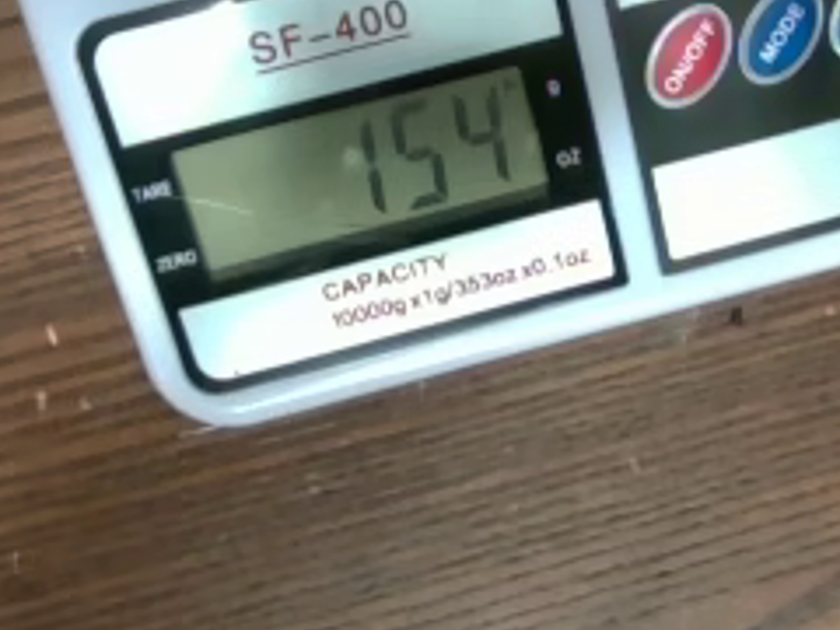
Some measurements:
### Looking at the display, how wide is it? I need it in inches.
0.8 inches

### Give me the longest visible dimension of the display. I need it in inches.
2.0 inches

### How far back from the lens is the scale? I need it in inches.
6.4 inches

### Need depth of the display from the camera. I need it in inches.
6.5 inches

### What is the direct line distance between the display located at (358, 173) and the scale located at (554, 5)? I need it in inches.
1.5 inches

